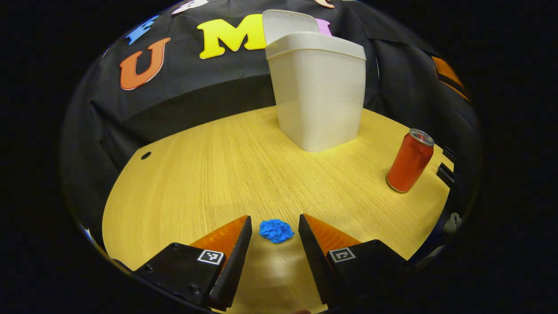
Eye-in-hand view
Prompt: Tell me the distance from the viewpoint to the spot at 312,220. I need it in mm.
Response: ~128 mm

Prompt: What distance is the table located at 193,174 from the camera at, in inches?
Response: ~9.6 in

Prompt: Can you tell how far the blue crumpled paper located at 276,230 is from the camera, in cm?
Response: ~14.3 cm

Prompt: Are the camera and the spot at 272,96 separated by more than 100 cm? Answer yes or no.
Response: No

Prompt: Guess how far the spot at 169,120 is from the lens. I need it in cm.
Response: ~44.5 cm

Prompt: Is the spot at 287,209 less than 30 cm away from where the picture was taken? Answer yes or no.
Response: Yes

